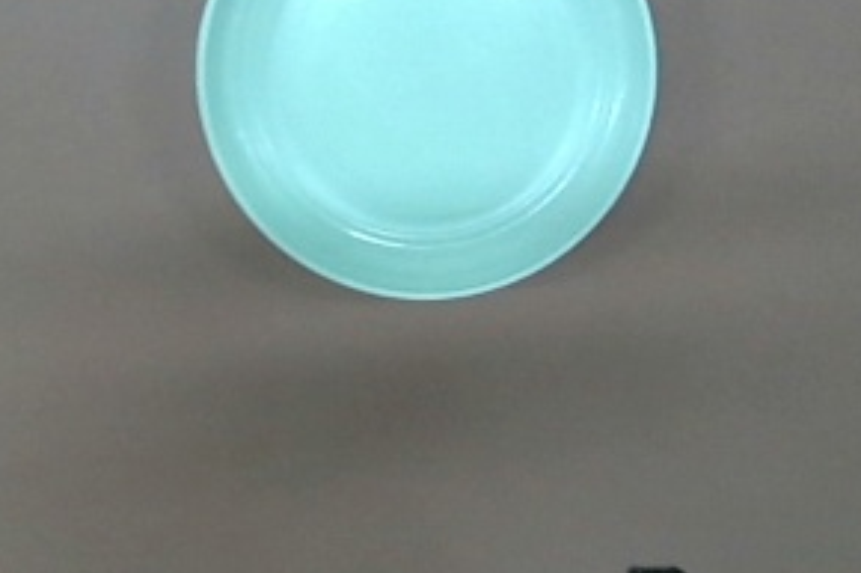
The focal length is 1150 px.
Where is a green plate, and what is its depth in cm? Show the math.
Pixel: (429, 48)
Edge pixels: (197, 71), (654, 71)
Size in the image = 654 − 197 = 457 px
Physical size ≈ 19.8 cm
Distance from the camera = focal length × physical size ÷ size in the image = 1150 × 19.8 ÷ 457 = 49.8 cm
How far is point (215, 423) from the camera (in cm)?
54.9
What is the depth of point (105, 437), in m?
0.552
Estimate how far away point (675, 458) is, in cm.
54.9
